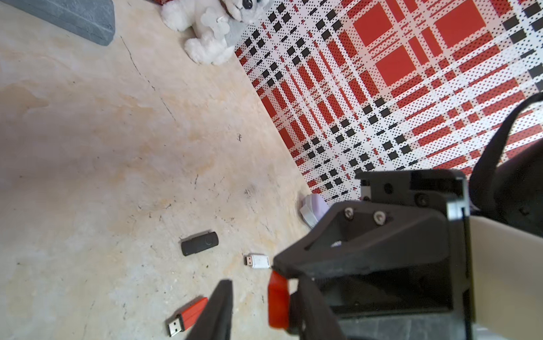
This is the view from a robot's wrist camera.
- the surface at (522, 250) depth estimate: 103mm.
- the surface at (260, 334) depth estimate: 327mm.
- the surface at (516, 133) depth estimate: 530mm.
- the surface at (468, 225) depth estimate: 124mm.
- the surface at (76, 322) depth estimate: 185mm.
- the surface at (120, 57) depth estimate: 321mm.
